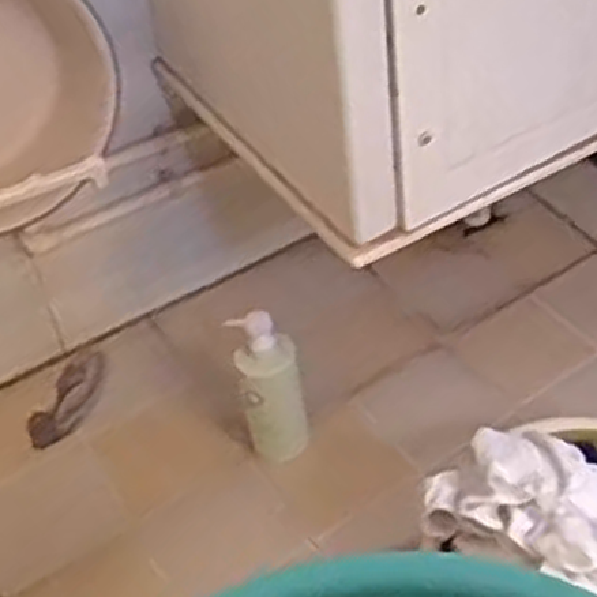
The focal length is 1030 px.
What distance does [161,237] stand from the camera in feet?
4.927

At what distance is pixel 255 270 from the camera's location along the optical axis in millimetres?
1543

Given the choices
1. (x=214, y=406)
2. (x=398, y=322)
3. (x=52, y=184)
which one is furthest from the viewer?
(x=398, y=322)

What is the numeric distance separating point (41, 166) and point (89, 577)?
1.467 ft

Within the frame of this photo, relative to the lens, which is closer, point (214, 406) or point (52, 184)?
point (52, 184)

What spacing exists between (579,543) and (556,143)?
42.9 cm

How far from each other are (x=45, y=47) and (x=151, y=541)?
1.810ft

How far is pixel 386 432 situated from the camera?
1.330m

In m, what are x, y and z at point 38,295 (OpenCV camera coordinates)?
(-0.335, -0.011, 1.440)

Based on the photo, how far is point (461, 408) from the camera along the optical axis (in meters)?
1.339

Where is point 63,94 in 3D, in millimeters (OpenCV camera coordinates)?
(-258, -228, 1177)

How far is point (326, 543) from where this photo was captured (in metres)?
1.238

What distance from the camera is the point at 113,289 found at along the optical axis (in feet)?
4.978

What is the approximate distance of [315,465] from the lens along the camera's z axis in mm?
1303

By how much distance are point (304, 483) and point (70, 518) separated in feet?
0.864

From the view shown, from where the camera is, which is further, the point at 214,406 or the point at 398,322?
the point at 398,322

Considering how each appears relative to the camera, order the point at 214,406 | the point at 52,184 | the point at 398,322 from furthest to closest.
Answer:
the point at 398,322, the point at 214,406, the point at 52,184

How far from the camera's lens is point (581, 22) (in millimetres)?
1050

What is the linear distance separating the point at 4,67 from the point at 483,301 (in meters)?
0.767

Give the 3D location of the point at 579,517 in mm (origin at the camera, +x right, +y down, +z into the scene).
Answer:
(259, 200, 959)

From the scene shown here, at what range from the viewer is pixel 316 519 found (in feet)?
4.139

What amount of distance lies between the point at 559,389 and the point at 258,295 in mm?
464
